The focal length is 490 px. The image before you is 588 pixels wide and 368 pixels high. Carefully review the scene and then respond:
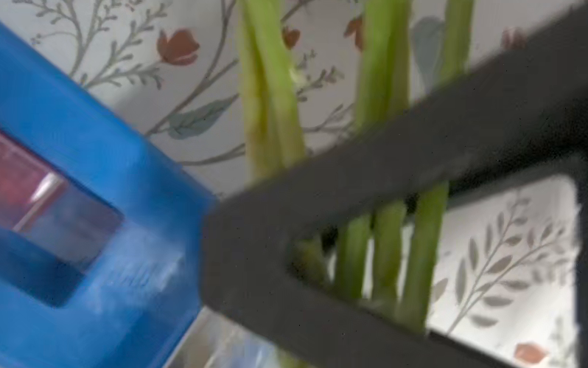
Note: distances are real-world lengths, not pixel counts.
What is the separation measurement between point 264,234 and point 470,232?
0.087 meters

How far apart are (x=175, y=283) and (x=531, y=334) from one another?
101 mm

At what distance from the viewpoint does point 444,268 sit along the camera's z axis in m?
0.139

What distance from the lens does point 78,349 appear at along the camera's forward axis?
0.106 meters

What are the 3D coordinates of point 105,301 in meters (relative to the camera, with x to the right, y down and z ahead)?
(-0.038, 0.023, 0.108)

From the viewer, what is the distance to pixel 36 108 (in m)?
0.108

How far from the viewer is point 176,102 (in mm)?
146

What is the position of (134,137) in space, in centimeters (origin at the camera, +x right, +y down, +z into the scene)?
(-3.3, -0.8, 11.4)

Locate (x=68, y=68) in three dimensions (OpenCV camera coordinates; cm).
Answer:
(-5.8, -2.7, 14.7)

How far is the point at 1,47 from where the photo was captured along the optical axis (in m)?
0.108

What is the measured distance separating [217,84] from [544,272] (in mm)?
108

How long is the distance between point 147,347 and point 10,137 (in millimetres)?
45

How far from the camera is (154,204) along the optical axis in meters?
0.113

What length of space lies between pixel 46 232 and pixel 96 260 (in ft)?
0.033

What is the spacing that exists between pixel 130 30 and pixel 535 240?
0.422 feet

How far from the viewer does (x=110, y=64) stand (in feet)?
0.486

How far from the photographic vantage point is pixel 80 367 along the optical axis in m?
0.106

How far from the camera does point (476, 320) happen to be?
0.445ft
